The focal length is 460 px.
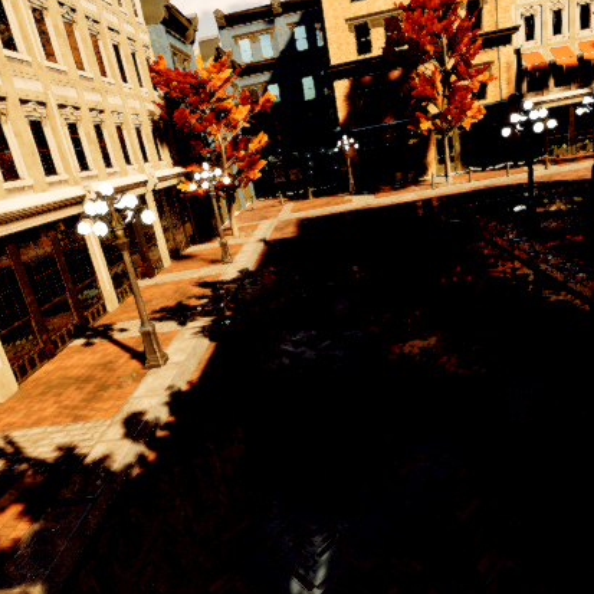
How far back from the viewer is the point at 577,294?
9136mm

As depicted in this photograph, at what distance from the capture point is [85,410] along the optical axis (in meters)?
8.13

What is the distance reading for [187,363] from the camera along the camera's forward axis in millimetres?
9203

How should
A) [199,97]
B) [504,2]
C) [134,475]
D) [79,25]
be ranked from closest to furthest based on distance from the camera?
[134,475] → [79,25] → [199,97] → [504,2]

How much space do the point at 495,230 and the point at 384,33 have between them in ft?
64.3

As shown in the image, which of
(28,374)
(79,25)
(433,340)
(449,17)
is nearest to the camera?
(433,340)

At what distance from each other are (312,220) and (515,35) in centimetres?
1798

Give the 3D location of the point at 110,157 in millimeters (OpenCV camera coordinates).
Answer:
(-6339, -4736, 15322)

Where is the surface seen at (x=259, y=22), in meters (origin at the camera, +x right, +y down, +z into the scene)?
(-3.22, -23.28, 38.22)

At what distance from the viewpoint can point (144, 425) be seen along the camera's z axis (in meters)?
7.26

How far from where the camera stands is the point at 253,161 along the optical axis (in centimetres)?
2141

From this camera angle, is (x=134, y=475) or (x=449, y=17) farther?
(x=449, y=17)

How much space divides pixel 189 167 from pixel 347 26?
14741 mm

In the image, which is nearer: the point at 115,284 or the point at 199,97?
the point at 115,284

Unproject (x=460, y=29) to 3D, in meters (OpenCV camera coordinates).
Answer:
(8.40, -13.81, 23.44)

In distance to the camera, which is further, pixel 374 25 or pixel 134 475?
pixel 374 25

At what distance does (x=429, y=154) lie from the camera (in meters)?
30.0

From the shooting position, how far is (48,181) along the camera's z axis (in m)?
11.6

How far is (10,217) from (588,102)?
66.3ft

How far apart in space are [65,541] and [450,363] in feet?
19.5

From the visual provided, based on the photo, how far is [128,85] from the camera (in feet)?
57.5

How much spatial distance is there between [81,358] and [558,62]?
3090 cm

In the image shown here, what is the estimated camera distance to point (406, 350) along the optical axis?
841cm
